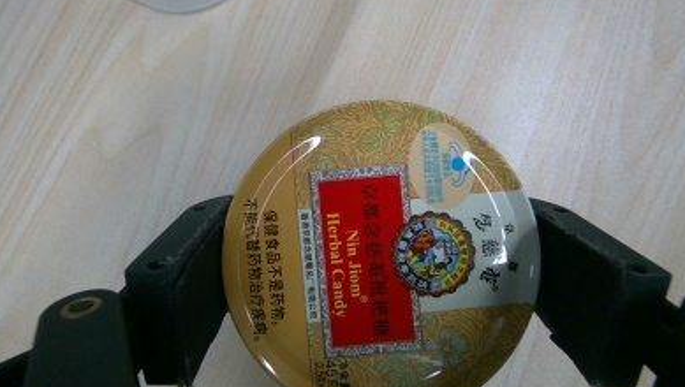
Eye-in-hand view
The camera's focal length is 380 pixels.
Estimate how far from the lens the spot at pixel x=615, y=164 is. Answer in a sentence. The depth of the spot at pixel x=615, y=164 is 14.4 cm.
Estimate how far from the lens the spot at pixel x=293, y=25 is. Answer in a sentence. The depth of the spot at pixel x=293, y=25 is 14.7 cm.
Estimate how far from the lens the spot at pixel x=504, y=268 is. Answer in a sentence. The depth of the spot at pixel x=504, y=268 is 7.5 cm.
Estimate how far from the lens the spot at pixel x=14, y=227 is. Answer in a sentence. The depth of the spot at pixel x=14, y=227 is 13.8 cm.
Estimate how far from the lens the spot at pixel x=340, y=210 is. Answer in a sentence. The depth of the spot at pixel x=340, y=210 is 7.5 cm.
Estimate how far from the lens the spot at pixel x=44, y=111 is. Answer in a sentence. The depth of the spot at pixel x=44, y=111 is 14.2 cm.
